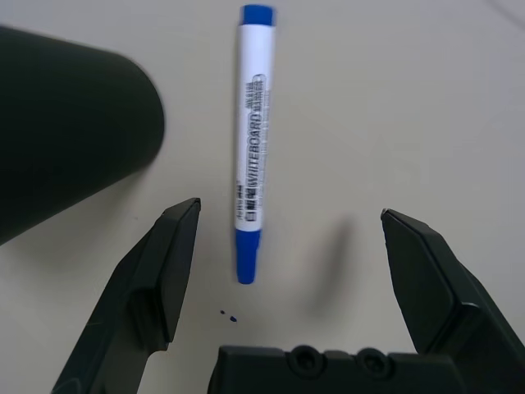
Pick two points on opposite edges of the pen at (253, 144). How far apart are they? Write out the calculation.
Real size: about 1.4 cm
Edges: (236, 143), (267, 145)
Apparent size = sqrt((267 - 236)^2 + (145 - 143)^2) = 31 px
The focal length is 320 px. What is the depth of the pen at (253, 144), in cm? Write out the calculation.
Distance from the camera = focal length * real size / apparent size = 320 * 1.4 / 31 = 14.5 cm
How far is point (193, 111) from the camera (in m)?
0.159
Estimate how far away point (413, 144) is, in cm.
14.2
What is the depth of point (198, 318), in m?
0.199
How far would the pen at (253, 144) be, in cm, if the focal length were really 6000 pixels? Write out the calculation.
Distance from the camera = focal length * real size / apparent size = 6000 * 1.4 / 31 = 271.0 cm
